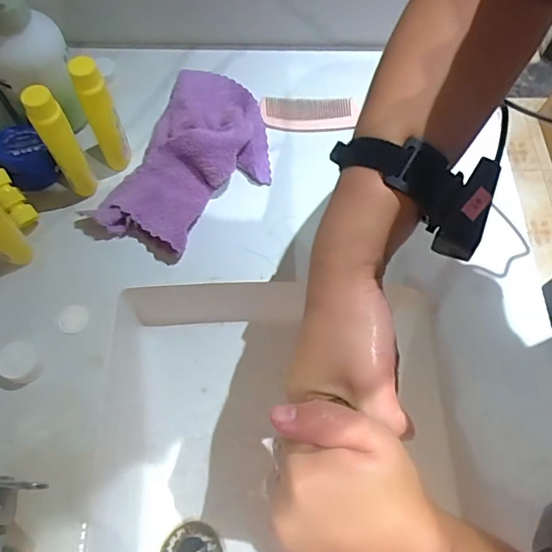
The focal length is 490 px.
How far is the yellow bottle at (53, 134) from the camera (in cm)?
49.2
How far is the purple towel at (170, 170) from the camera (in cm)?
54.6
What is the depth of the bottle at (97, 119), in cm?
50.5
